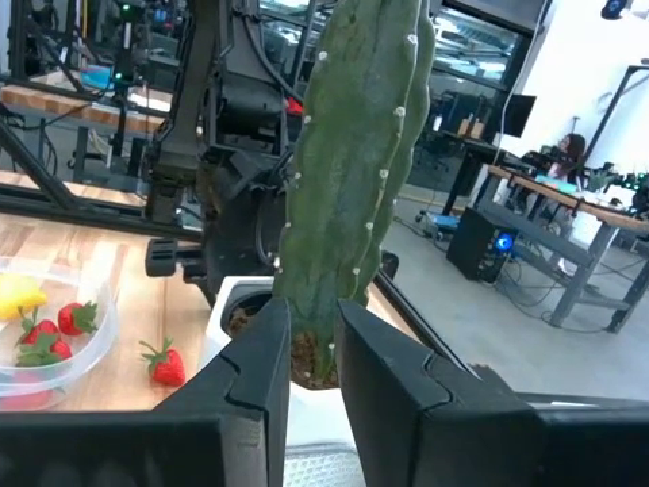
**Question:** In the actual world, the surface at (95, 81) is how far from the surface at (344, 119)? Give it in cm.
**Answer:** Around 200.0 centimetres.

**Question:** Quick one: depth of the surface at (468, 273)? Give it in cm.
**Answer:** 363.3 centimetres.

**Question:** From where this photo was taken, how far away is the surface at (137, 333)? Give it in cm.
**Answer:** Maybe 44.7 centimetres.

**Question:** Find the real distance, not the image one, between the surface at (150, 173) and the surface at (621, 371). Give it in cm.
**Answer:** It comes to 314.3 centimetres.

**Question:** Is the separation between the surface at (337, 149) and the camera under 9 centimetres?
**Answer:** No.

